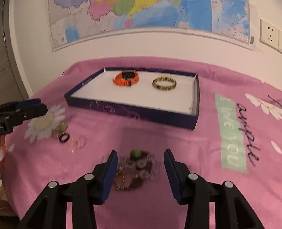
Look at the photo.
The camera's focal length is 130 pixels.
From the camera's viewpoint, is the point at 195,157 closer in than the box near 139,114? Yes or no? Yes.
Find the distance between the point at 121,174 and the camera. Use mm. 139 millimetres.
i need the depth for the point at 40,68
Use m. 0.683 metres.
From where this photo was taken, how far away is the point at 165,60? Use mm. 389 millimetres.
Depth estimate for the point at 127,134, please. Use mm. 198 millimetres.
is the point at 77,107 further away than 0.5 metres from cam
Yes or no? No.
